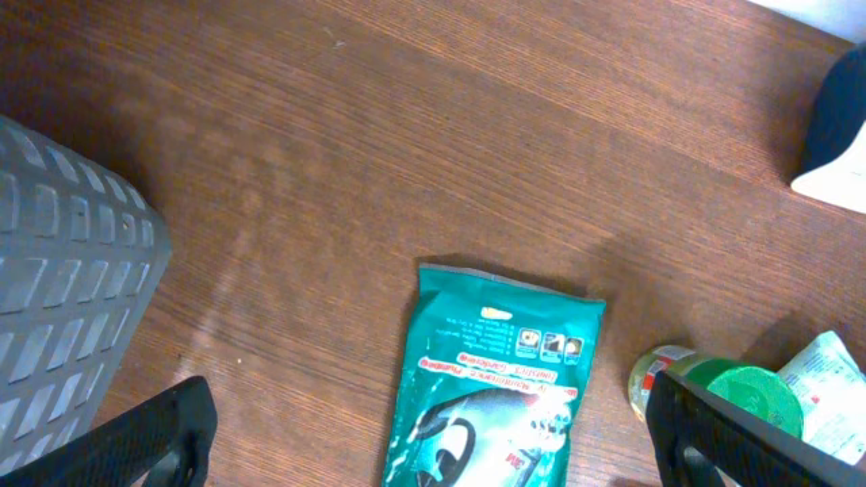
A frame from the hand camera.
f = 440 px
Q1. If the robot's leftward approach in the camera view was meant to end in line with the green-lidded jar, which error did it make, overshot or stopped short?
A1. overshot

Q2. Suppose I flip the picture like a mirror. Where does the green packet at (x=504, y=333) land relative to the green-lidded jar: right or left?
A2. right

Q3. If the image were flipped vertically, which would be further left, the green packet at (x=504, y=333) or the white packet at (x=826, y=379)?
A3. the green packet

